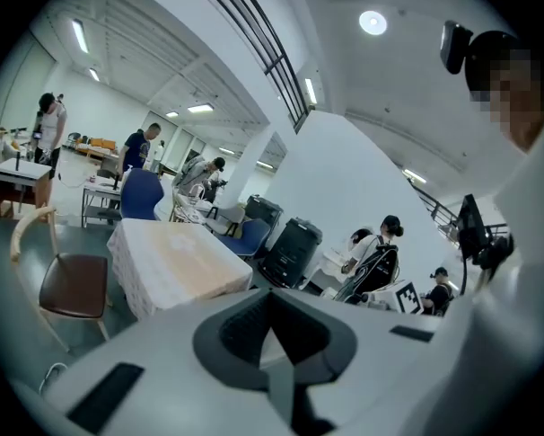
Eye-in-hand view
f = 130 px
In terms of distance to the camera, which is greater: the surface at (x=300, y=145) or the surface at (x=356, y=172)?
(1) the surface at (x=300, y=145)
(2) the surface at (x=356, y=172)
(1) the surface at (x=300, y=145)
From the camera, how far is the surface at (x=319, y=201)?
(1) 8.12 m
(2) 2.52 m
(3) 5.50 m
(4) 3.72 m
(2) 2.52 m
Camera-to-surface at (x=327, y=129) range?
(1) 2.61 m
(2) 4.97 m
(1) 2.61 m
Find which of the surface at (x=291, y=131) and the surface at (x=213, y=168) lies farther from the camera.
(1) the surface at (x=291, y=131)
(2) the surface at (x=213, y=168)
(1) the surface at (x=291, y=131)
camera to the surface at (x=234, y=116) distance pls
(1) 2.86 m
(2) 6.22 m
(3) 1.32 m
(1) 2.86 m
